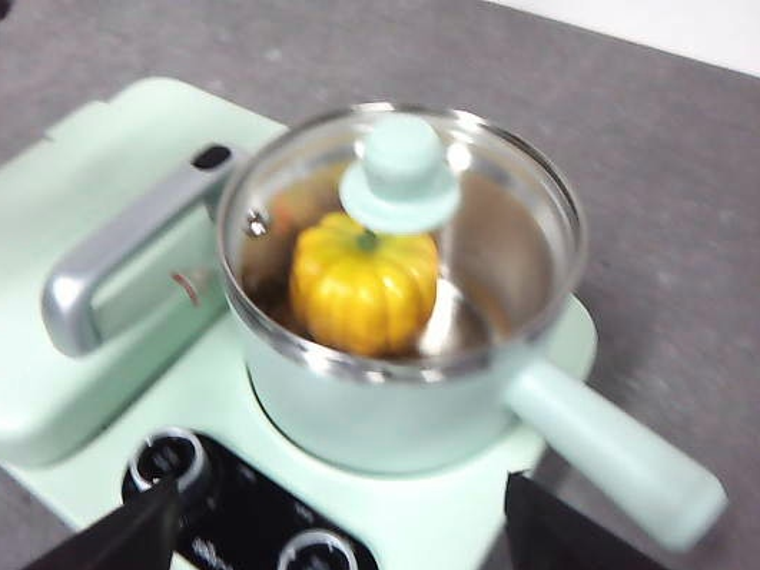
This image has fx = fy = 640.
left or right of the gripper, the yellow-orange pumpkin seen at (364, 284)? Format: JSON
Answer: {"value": "right"}
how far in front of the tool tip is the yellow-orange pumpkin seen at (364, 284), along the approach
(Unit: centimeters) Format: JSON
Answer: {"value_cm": 20}
